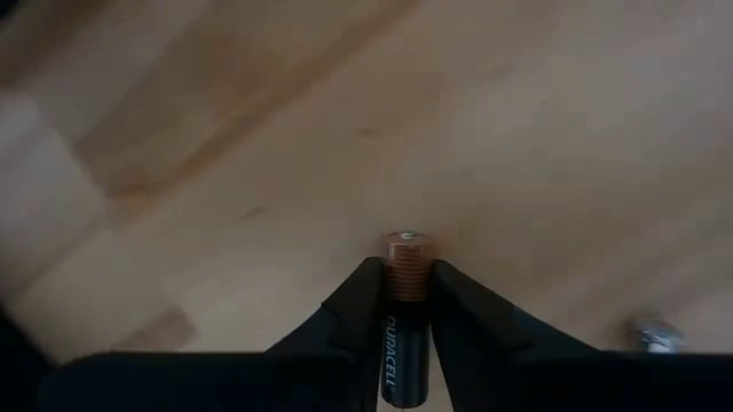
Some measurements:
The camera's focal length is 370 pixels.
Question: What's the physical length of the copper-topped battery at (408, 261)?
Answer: 19 mm.

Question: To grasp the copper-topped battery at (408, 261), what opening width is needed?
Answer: 12 mm.

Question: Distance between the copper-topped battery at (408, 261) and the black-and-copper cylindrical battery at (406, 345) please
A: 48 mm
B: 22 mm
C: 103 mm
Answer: B

